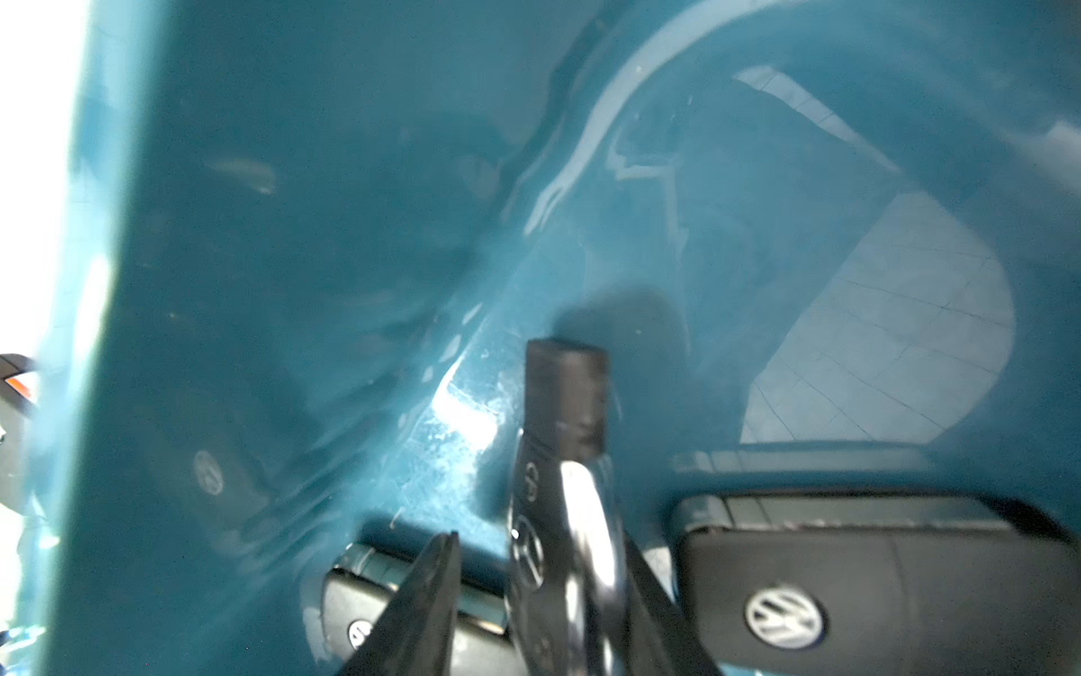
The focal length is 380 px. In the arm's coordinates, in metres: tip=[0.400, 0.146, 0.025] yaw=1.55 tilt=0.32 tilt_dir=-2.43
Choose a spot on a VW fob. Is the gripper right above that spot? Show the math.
VW fob: at (877, 585)
Going straight down, the gripper lands at: (527, 553)
Error right in the picture: about 0.069 m
Error up in the picture: about 0.013 m, after correcting for the viewing angle (in raw pixels, the point is below the landing spot)
Picture right, in the arm's axes = (cos(yaw), sin(yaw)) = (cos(1.55), sin(1.55)) = (0.021, 1.000)
Picture up, in the arm's axes = (-sin(yaw), cos(yaw)) = (-1.000, 0.021)
Move = error right * picture right + error up * picture up = 0.069 * (0.021, 1.000) + 0.013 * (-1.000, 0.021) = (-0.012, 0.069) m
Target = tip + move = (0.400, 0.146) + (-0.012, 0.069) = (0.388, 0.215) m
Distance to move = sqrt((-0.012)^2 + 0.069^2) = 0.070 m
Lined up (within 0.02 m)? 0.070 >= 0.02, so no
